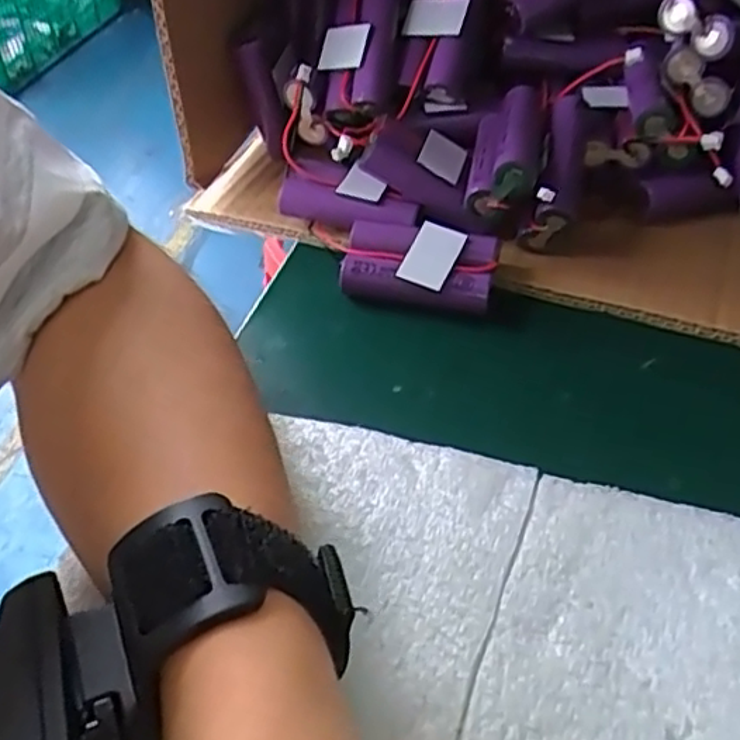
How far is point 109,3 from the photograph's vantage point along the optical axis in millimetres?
2257

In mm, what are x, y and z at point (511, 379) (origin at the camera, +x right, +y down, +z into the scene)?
(59, 4, 328)

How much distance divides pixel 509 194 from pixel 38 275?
0.622ft

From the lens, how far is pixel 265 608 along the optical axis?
0.172 meters

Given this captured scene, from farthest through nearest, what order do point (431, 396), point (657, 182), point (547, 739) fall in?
point (657, 182), point (431, 396), point (547, 739)

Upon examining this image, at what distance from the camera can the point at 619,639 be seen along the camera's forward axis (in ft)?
0.747

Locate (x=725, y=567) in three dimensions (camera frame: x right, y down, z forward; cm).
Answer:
(10.9, 6.1, 24.3)

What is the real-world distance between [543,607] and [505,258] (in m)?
0.179

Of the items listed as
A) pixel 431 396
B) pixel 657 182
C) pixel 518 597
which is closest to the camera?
pixel 518 597

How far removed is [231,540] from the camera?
0.589 feet

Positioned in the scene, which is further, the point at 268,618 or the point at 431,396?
the point at 431,396

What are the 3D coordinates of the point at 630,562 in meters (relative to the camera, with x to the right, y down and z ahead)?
(0.081, 0.059, 0.246)

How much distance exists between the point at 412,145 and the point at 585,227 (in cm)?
9.0

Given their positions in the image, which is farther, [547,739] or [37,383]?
[37,383]

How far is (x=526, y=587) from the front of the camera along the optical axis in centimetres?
24.1

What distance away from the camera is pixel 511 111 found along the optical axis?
1.222ft

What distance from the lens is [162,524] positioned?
187 mm

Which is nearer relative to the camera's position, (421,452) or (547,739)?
(547,739)

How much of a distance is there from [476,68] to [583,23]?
6.0cm

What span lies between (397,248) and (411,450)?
4.23 inches

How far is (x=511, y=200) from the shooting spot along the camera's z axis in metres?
0.336

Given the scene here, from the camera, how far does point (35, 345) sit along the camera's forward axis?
25.0cm

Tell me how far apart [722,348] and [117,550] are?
25.3cm
